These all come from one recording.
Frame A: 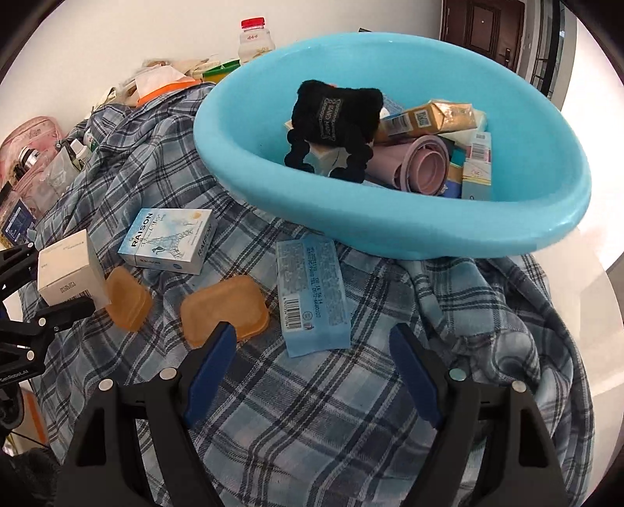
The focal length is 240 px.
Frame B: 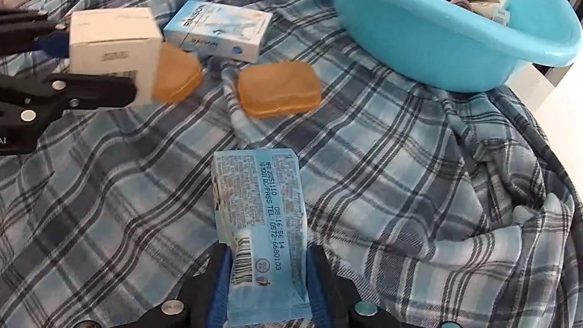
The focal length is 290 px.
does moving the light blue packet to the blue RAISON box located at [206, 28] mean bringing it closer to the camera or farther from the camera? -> farther
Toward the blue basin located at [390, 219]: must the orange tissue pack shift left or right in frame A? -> right
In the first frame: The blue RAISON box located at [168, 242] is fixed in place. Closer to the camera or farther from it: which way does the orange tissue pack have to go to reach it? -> closer
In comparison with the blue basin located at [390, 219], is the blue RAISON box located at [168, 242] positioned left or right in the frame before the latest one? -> left
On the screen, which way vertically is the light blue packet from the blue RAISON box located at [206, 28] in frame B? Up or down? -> down
